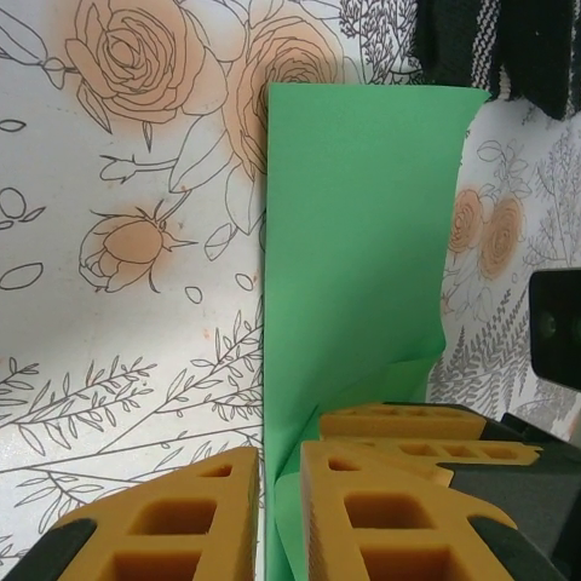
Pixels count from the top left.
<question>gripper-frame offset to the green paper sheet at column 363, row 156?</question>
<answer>right by 0.9 in, then up by 1.9 in, then forward by 2.8 in</answer>
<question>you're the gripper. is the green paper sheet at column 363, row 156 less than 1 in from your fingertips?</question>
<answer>no</answer>
